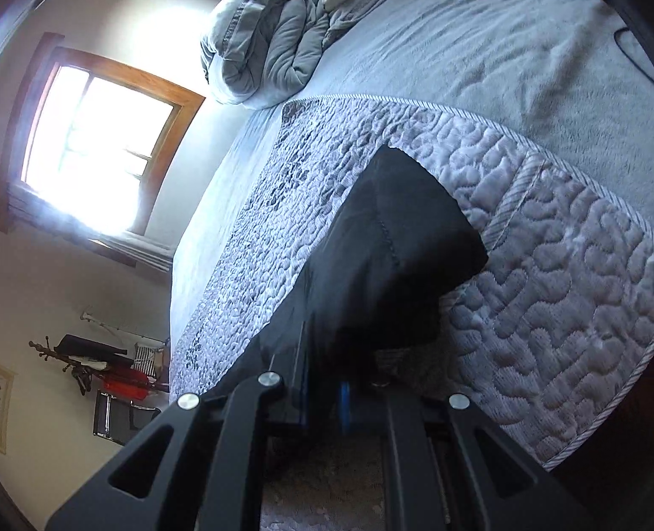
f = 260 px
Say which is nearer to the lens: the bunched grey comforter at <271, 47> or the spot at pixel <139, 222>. The bunched grey comforter at <271, 47>
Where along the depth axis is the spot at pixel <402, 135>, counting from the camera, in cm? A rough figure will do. Around 28 cm
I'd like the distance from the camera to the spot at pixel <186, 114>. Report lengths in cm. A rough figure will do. Around 162 cm
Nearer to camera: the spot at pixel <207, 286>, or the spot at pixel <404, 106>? The spot at pixel <404, 106>
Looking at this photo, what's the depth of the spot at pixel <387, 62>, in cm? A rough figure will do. Around 37 cm
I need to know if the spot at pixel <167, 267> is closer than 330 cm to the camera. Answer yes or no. Yes
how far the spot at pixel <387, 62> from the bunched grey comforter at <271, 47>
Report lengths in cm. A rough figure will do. Around 59 cm
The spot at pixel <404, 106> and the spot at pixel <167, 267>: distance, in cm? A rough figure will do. Around 242 cm
